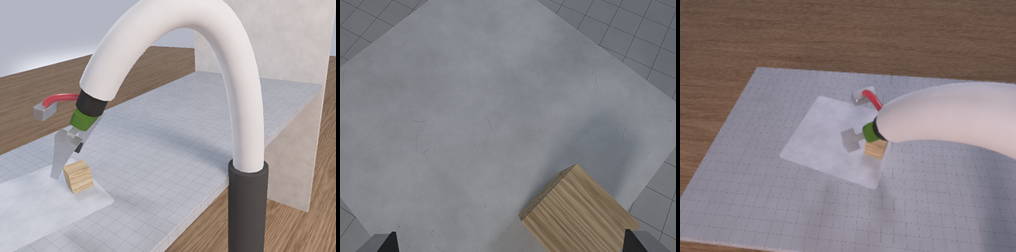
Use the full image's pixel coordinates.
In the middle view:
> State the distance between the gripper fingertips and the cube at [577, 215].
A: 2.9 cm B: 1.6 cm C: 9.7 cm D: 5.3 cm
D
